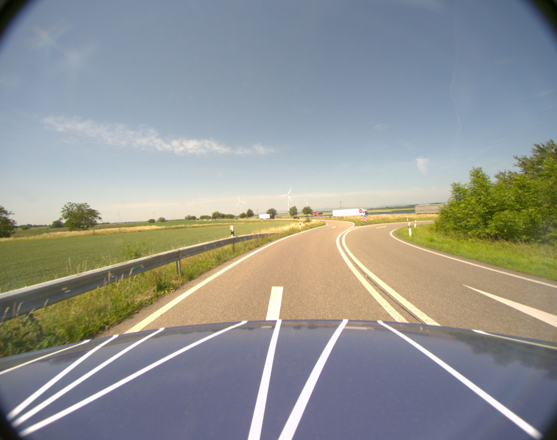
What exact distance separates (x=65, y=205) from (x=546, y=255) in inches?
4162

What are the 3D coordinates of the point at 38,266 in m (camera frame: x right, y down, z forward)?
(-22.72, 4.14, 18.45)

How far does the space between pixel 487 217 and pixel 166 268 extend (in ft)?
54.8

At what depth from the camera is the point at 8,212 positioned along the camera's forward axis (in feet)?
197

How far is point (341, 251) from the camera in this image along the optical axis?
986 cm

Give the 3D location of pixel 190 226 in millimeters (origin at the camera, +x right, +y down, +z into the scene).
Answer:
(-31824, 1476, 69897)

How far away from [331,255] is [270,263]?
2941mm

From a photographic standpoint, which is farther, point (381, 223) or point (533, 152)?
point (381, 223)

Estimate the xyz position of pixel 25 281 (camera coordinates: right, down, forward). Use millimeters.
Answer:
(-17703, 4139, 13621)

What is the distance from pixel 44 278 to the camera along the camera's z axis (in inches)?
568

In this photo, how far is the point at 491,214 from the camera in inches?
470

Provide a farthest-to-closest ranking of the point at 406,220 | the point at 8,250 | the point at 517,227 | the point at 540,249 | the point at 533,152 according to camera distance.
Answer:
the point at 406,220
the point at 8,250
the point at 533,152
the point at 517,227
the point at 540,249

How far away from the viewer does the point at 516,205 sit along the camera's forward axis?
11491 mm

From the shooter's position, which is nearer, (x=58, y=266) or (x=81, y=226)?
(x=58, y=266)

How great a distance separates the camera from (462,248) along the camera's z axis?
32.1 ft

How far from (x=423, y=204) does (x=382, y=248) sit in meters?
72.6

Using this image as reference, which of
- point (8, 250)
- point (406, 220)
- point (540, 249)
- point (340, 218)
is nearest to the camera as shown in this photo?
point (540, 249)

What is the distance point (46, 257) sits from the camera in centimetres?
2284

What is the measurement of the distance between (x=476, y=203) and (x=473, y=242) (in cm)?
300

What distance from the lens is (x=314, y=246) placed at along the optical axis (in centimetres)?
1167

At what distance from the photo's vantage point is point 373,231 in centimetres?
2270

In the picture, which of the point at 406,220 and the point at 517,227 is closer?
the point at 517,227

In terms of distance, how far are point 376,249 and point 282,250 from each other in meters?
4.99
